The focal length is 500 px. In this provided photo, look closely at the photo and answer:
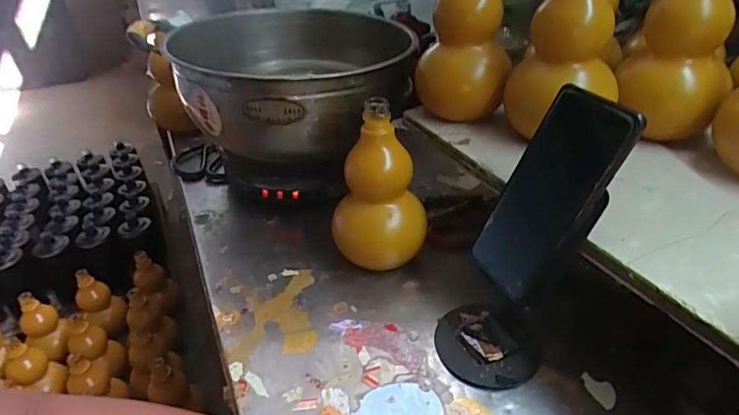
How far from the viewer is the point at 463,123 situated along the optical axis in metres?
0.538

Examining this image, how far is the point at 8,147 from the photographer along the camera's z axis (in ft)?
7.657

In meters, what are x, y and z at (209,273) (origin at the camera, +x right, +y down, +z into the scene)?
(-0.167, 0.069, 0.520)

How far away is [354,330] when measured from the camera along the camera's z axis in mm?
461

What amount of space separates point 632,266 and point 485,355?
5.78 inches

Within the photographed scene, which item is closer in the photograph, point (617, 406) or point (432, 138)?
point (617, 406)

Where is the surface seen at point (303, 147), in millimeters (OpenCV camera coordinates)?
(-74, -68, 560)

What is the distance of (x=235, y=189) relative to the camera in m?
0.673

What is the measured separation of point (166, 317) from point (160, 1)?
1032mm

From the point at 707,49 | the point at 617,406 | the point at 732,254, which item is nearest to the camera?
the point at 732,254

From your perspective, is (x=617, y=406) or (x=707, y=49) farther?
(x=707, y=49)

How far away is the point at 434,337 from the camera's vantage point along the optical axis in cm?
45.2

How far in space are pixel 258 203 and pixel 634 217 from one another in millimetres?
430

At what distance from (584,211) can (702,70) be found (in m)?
0.225

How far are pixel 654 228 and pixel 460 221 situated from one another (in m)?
0.270

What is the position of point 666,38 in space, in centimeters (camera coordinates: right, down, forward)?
(26.8, -15.3, 44.9)

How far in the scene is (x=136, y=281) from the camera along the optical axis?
1.082 m

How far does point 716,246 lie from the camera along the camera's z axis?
0.353m

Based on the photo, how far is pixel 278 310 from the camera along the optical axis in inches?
19.15

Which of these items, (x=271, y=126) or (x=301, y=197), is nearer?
(x=271, y=126)

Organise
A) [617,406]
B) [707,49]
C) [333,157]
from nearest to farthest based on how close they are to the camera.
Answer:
[617,406]
[707,49]
[333,157]

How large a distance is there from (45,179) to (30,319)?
523mm

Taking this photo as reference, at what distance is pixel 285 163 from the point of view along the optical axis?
59.6 centimetres
